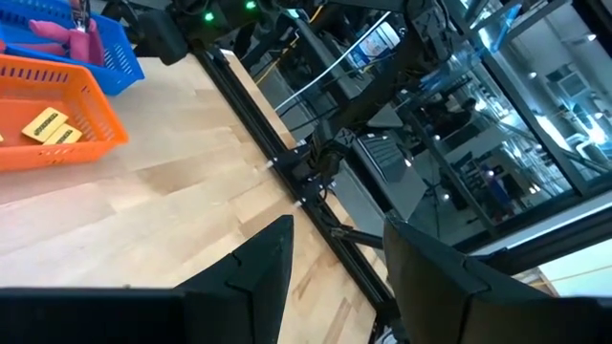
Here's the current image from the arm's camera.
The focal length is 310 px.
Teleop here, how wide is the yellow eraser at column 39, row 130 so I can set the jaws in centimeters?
2.5 cm
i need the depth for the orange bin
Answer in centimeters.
35.7 cm
